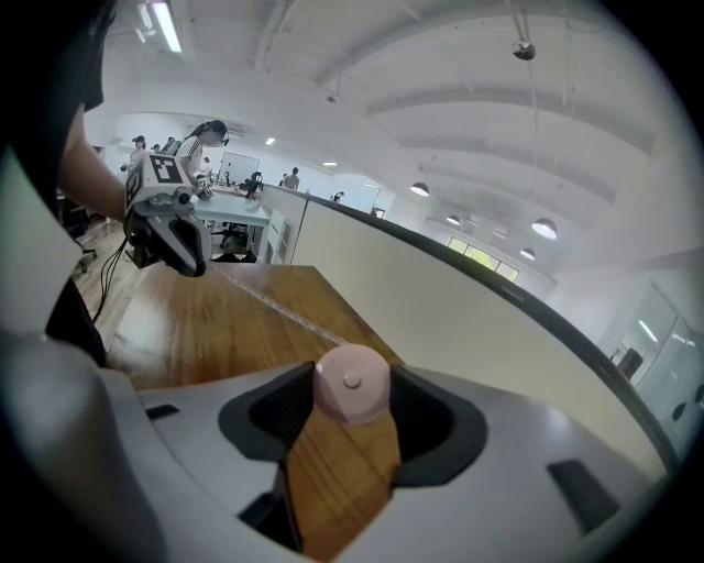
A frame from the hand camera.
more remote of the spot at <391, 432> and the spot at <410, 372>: the spot at <391, 432>
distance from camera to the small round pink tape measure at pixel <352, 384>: 89 mm
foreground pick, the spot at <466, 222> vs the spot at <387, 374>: the spot at <387, 374>
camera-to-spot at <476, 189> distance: 3627 mm
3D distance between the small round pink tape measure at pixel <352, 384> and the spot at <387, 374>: 24 mm
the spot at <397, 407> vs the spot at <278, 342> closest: the spot at <397, 407>
